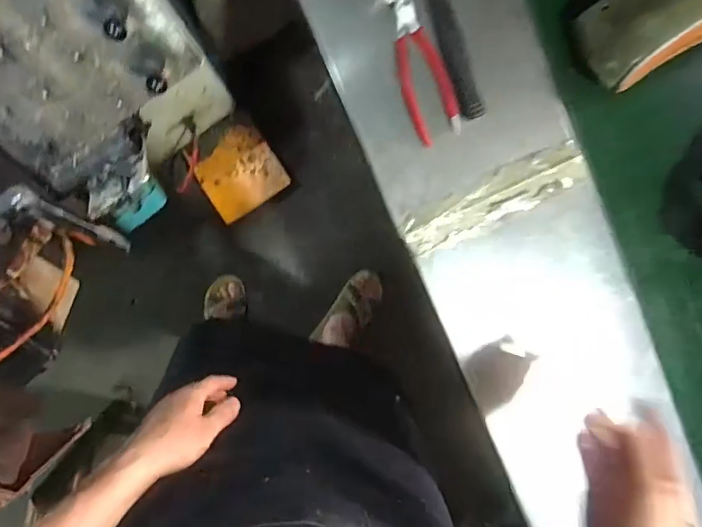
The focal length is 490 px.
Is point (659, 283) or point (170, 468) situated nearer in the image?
point (170, 468)

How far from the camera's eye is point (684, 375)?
67.0cm

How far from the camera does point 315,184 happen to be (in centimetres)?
127.2

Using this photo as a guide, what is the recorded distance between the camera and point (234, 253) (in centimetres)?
129.5

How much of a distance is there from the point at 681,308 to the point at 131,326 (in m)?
1.13

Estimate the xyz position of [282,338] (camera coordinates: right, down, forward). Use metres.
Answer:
(-0.149, 0.157, 1.045)

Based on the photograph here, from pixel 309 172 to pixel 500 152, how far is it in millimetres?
784

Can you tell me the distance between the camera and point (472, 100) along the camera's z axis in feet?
1.72

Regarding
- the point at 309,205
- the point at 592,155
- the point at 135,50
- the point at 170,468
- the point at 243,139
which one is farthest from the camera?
the point at 309,205

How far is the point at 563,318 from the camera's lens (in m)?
0.61

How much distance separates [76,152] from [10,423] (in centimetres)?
33.4

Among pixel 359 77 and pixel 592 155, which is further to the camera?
pixel 592 155

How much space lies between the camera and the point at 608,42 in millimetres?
548

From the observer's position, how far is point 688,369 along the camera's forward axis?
67.0cm

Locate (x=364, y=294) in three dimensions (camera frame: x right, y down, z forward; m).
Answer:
(0.034, 0.077, 1.278)

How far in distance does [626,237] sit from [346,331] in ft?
2.48

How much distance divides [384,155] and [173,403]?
34.3 cm

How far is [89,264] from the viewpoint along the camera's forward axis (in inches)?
43.59

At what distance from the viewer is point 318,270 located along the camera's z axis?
1324 mm

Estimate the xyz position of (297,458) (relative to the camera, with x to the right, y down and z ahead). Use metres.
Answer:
(-0.061, 0.216, 0.551)

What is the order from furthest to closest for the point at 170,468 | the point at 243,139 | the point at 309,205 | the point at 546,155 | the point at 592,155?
1. the point at 309,205
2. the point at 243,139
3. the point at 592,155
4. the point at 546,155
5. the point at 170,468

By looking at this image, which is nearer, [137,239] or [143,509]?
[143,509]

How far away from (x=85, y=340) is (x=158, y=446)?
0.82 meters
